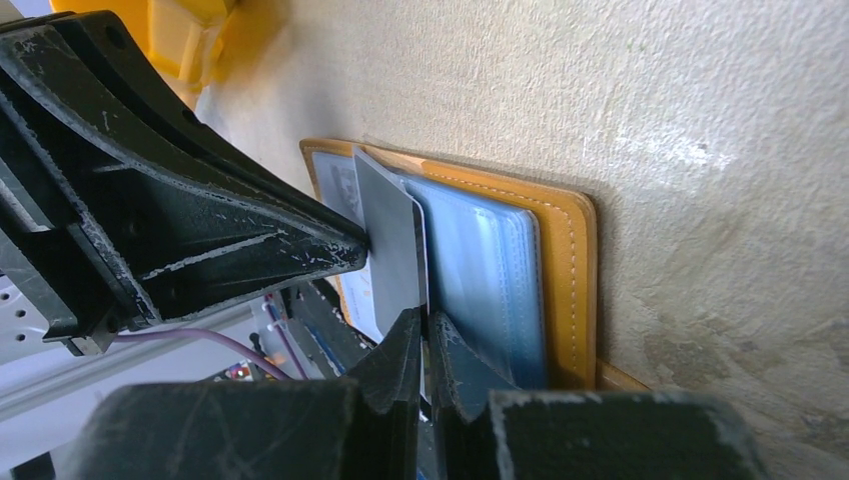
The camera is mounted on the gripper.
Query: At what distance from the camera does the tan wallet near (561, 207) appear in cm? Number only.
Result: 8.9
Query: Which direction, left or right, aligns the end effector with the tan wallet near (561, 207)?
Result: right
